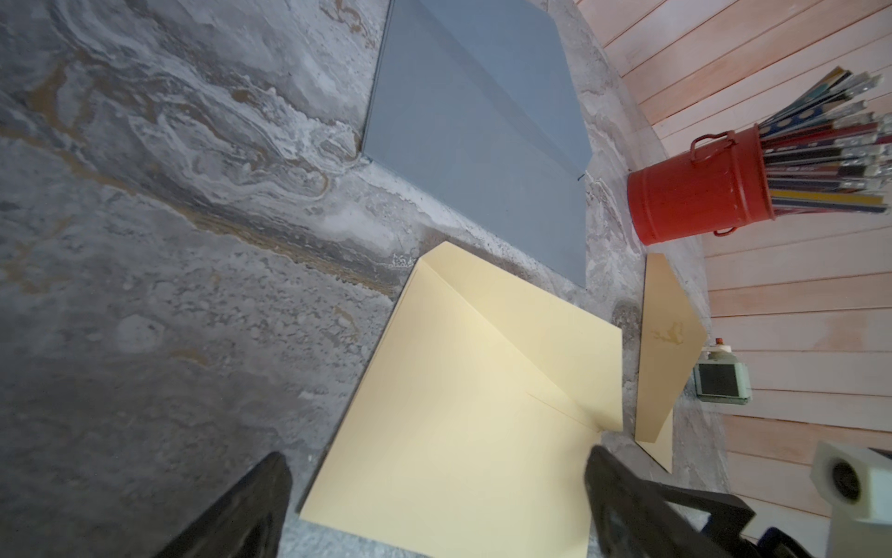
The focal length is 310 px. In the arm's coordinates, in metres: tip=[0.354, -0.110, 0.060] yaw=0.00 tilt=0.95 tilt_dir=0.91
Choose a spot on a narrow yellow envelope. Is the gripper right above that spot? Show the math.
Narrow yellow envelope: pixel (673, 334)
Spot straight below the gripper: (369, 437)
Error right in the picture ~ 0.340 m
Error up in the picture ~ 0.055 m
Picture right, in the arm's axes = (cos(yaw), sin(yaw)) = (cos(0.00), sin(0.00)) = (1.000, 0.000)
Picture up, in the arm's axes = (-sin(yaw), cos(yaw)) = (0.000, 1.000)
Move = error right * picture right + error up * picture up = 0.340 * (1.000, 0.000) + 0.055 * (0.000, 1.000) = (0.340, 0.055) m
New position = tip + move = (0.354, -0.110) + (0.340, 0.055) = (0.694, -0.055) m
Distance to move = sqrt(0.340**2 + 0.055**2) = 0.344 m
Lined up (within 0.02 m)? 0.344 >= 0.02, so no
